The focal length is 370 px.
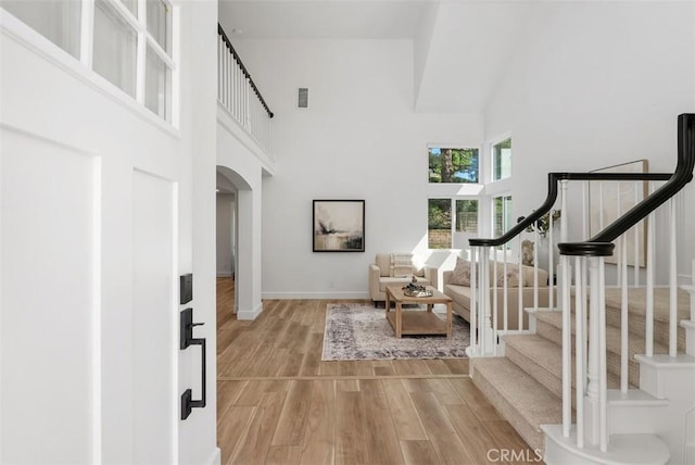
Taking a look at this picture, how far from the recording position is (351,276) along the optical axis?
725 centimetres

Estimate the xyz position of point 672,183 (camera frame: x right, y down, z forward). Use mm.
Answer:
(1768, -269, 2023)

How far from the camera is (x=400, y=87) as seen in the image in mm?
7230

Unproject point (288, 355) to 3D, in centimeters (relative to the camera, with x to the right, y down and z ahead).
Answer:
(-61, 126, 382)

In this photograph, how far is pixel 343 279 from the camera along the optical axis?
725cm

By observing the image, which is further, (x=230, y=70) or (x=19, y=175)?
(x=230, y=70)

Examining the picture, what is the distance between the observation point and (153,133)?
106 cm

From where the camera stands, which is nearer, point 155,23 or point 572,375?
point 155,23

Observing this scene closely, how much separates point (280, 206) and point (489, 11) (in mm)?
4654

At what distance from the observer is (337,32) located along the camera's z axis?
697 cm

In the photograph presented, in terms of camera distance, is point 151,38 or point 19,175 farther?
point 151,38

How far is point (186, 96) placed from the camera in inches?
52.0

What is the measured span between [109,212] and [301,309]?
5603 millimetres

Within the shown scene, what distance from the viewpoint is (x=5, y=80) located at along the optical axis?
0.56 metres

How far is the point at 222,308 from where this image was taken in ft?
20.6

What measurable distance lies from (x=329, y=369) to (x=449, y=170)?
516cm

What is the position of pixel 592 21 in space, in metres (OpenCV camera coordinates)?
(2.68, -2.31, 4.07)

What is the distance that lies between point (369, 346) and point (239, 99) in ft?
11.5

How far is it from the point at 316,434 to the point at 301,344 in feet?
6.39

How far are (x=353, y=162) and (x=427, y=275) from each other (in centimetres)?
257

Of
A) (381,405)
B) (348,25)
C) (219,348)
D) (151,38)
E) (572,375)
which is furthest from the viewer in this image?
(348,25)

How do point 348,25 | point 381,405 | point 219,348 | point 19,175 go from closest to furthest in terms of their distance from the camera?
1. point 19,175
2. point 381,405
3. point 219,348
4. point 348,25

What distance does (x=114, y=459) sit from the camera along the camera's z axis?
854mm
